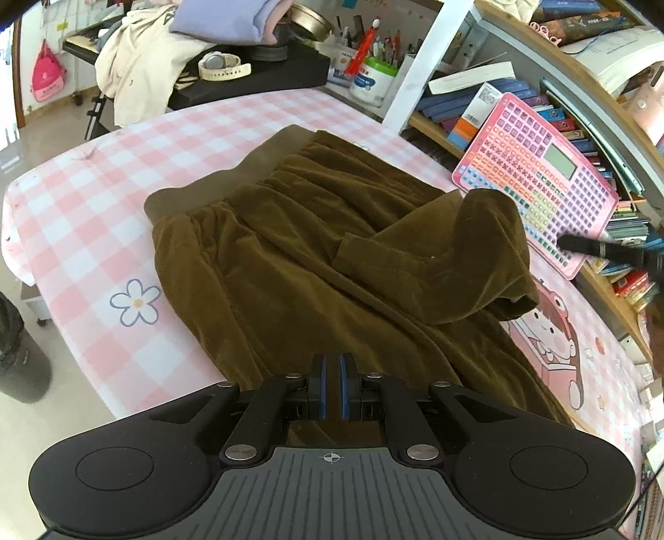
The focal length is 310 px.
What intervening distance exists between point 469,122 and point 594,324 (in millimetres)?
457

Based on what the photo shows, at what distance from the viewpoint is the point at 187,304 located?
0.601ft

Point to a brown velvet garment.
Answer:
(299, 249)

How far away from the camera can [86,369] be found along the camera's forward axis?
146 mm

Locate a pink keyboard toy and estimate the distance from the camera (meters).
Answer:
(544, 175), 0.439 meters

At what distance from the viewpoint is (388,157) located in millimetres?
457

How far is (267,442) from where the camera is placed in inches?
2.50

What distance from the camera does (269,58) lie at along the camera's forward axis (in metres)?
0.446

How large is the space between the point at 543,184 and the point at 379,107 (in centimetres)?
37.4

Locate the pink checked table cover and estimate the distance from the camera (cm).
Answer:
(83, 216), 20.3 cm

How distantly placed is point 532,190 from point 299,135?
41.4 centimetres

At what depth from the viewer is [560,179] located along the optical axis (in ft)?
1.412

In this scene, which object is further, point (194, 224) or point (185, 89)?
point (185, 89)

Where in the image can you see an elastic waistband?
[224, 175]

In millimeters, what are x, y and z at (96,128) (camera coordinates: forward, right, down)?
(856, -958, -636)

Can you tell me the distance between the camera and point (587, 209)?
428 millimetres

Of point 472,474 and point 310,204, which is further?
point 310,204

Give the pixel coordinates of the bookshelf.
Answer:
(581, 74)

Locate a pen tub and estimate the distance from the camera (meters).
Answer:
[373,79], 0.547 meters

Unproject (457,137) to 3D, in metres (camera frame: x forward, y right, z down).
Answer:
(0.507, 0.235, -0.282)

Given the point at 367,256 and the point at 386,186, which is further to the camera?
the point at 386,186

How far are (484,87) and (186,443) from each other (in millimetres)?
615

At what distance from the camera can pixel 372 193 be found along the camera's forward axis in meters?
0.295
